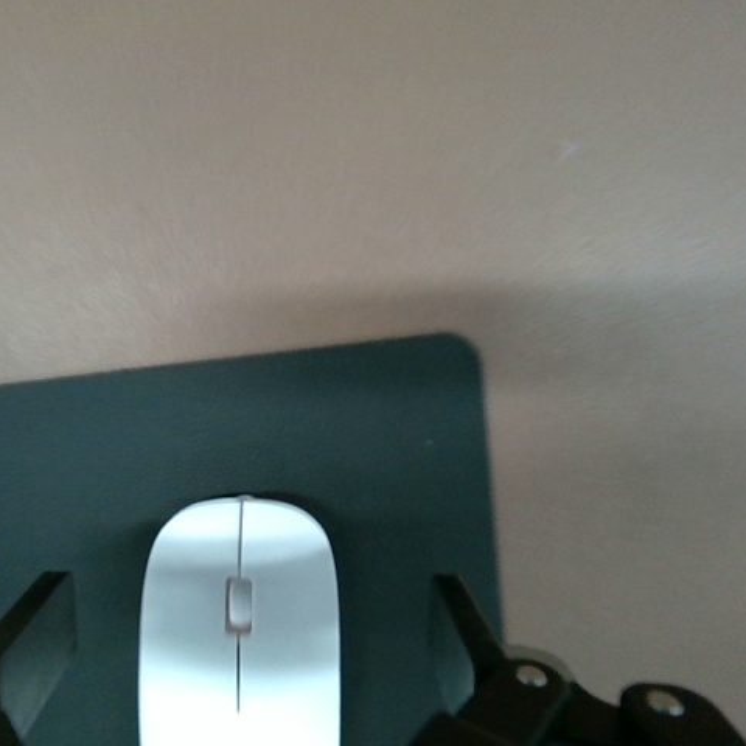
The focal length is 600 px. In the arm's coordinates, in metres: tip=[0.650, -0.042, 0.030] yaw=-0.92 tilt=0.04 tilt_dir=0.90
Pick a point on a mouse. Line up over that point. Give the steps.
Mouse: pixel (241, 599)
Going straight down, the gripper lands at: (251, 605)
Gap right in the image ~ -0.002 m
Gap up in the image ~ 0.002 m
Image right, in the arm's axes = (cos(yaw), sin(yaw)) = (cos(-0.92), sin(-0.92)) = (0.606, -0.796)
Image up, in the arm's axes = (-sin(yaw), cos(yaw)) = (0.796, 0.606)
Move = gap right * image right + gap up * image up = -0.002 * (0.606, -0.796) + 0.002 * (0.796, 0.606) = (0.000, 0.003) m
Target = tip + move = (0.650, -0.042) + (0.000, 0.003) = (0.650, -0.039) m
Distance to move = sqrt(0.000**2 + 0.003**2) = 0.003 m
Lined up before the move (within 0.02 m)? 0.003 < 0.02, so yes
